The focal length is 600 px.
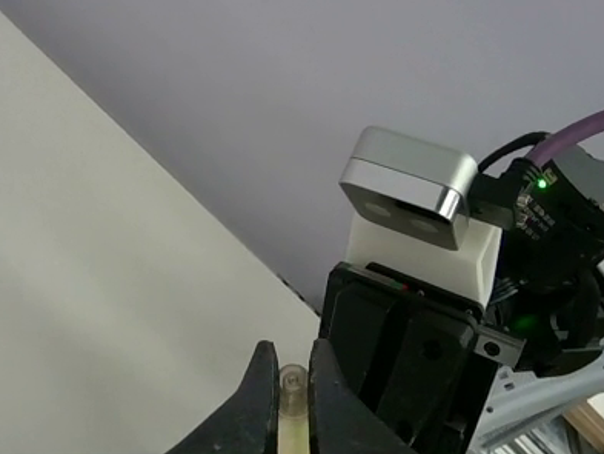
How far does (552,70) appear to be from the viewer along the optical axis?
665mm

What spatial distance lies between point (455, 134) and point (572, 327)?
429 mm

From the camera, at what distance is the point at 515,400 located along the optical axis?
48.1 cm

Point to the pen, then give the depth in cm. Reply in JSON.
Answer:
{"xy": [294, 439], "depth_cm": 9.4}

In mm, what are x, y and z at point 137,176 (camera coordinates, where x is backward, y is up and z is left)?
(-692, 57, 187)

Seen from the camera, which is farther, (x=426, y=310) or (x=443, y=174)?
(x=426, y=310)

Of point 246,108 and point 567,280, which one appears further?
point 246,108

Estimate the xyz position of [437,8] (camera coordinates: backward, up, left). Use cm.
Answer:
(-66.7, 23.3, -14.5)

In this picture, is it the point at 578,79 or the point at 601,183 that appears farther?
the point at 578,79

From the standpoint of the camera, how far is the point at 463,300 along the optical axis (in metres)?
0.228

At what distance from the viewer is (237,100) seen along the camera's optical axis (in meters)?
0.756

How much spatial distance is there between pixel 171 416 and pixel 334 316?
32.1 centimetres

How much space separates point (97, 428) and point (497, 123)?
0.530 m

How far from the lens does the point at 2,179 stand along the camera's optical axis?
541mm

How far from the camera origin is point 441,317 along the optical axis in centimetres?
21.7

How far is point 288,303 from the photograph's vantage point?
0.739 meters

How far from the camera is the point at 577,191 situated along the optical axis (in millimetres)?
248

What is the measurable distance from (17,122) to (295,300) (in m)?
0.370
